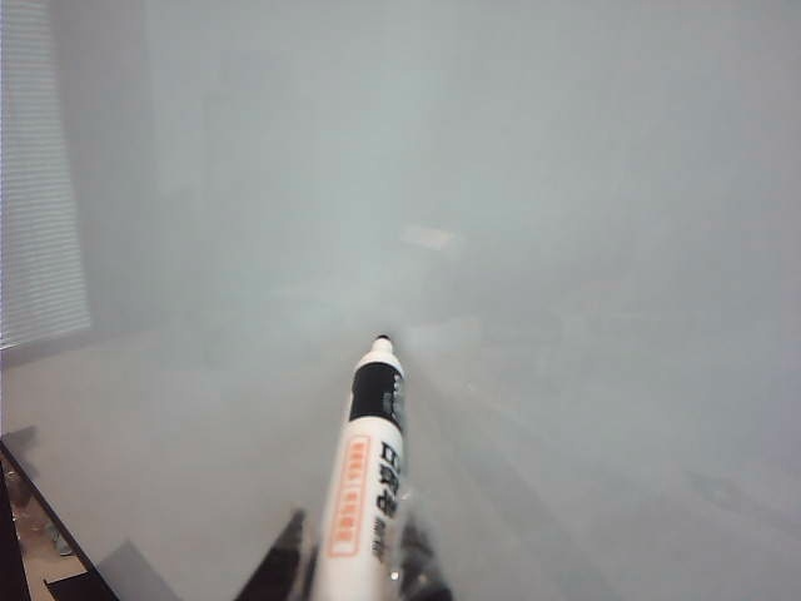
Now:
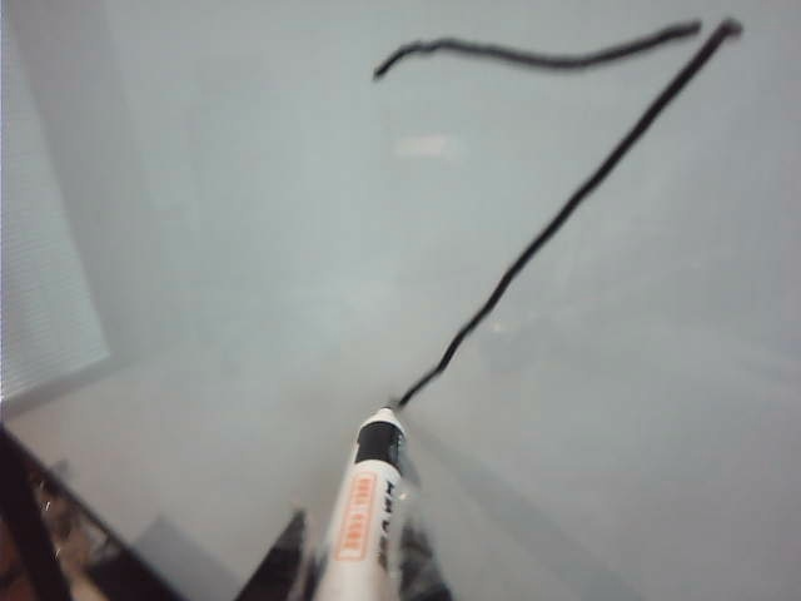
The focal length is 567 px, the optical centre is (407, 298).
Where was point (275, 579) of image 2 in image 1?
on the gripper
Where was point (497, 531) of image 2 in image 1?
out of view
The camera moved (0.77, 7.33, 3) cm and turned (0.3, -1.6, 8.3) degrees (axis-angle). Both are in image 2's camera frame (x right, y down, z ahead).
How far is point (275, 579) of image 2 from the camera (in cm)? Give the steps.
Match in image 1: it moves with the camera, so can't triangulate
Depth by eye ≈ 8.0 cm
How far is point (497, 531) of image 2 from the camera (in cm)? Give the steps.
Match in image 1: out of view, so can't triangulate
Depth by eye ≈ 19.1 cm
